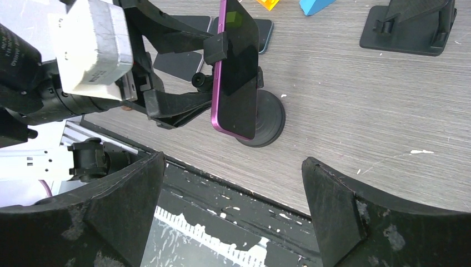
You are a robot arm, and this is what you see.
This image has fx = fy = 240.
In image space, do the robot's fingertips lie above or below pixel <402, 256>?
In the frame, the robot's fingertips are above pixel <402, 256>.
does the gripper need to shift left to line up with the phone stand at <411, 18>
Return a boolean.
false
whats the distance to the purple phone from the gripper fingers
It's 12.7 cm.
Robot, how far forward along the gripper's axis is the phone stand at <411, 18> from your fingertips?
Approx. 22.0 cm.
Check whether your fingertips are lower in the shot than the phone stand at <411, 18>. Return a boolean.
True.
